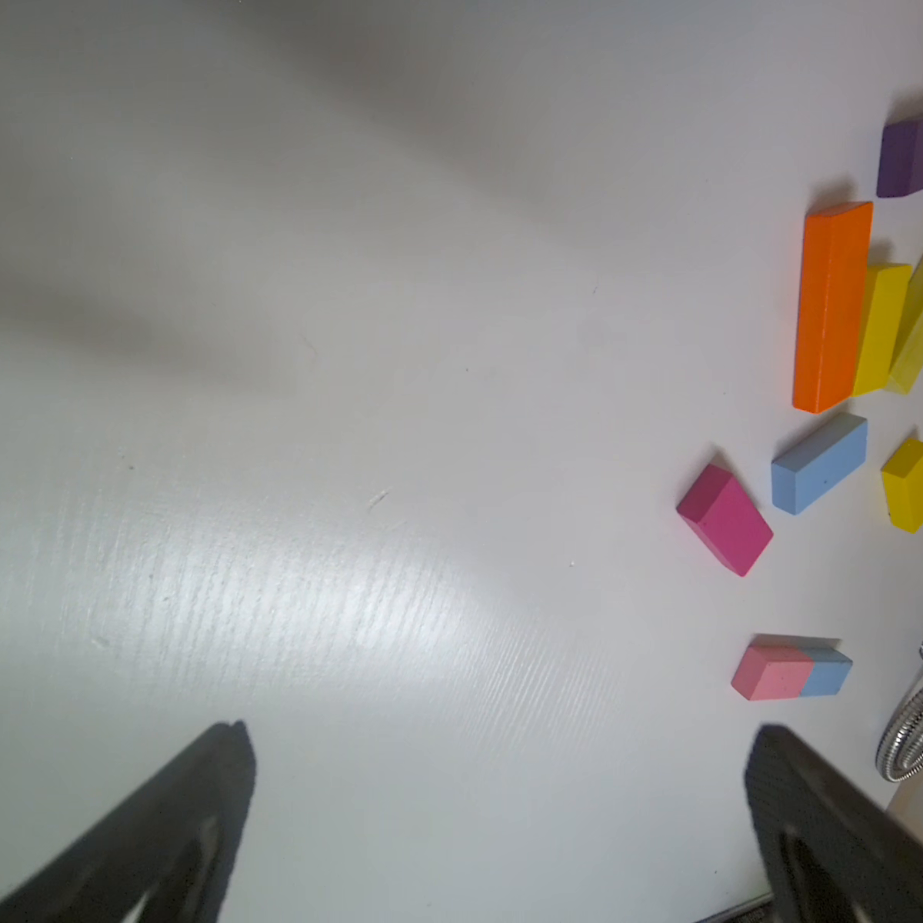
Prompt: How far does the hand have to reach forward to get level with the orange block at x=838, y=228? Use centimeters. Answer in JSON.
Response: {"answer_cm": 18.3}

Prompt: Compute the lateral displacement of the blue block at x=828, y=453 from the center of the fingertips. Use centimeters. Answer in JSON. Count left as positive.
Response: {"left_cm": -17.7}

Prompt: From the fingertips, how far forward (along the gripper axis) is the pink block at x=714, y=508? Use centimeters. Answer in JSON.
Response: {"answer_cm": 14.9}

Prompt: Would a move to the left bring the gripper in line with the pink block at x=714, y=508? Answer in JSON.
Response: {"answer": false}

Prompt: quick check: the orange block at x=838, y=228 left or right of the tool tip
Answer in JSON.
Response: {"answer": "right"}

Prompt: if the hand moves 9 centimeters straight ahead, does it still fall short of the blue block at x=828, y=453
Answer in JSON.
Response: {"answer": true}

